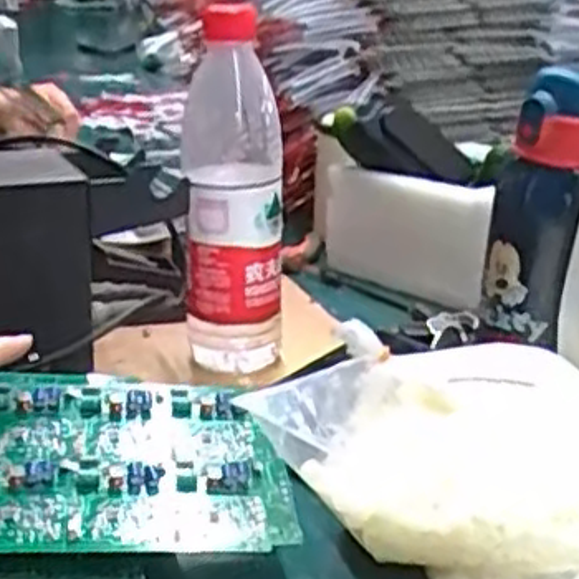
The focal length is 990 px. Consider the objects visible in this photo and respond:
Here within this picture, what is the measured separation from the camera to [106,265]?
2.363ft

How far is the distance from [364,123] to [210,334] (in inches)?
10.41

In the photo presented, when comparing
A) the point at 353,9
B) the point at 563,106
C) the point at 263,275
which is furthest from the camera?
the point at 353,9

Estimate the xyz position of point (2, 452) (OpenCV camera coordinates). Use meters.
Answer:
(-0.133, 0.075, 0.451)

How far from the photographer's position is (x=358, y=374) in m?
0.496

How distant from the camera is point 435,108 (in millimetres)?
1032

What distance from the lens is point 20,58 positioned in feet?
7.856

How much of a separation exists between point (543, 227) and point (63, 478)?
329mm

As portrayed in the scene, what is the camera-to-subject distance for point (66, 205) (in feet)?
1.881

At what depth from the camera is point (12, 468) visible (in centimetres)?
44.3

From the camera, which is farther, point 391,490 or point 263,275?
point 263,275

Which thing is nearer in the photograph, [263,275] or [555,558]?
[555,558]

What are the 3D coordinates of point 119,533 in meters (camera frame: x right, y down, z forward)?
(-0.073, 0.106, 0.423)

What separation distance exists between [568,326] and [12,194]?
0.324 meters

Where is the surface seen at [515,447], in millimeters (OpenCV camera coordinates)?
(99, 70, 439)

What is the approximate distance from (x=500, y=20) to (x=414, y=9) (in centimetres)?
9.4

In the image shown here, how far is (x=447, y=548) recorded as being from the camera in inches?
17.19

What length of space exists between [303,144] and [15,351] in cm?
59.2

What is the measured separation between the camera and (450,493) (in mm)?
438

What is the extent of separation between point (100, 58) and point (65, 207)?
219.7 centimetres

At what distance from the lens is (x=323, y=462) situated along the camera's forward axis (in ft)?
1.488

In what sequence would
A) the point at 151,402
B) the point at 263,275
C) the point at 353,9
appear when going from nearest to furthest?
the point at 151,402 < the point at 263,275 < the point at 353,9

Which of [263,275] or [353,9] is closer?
[263,275]
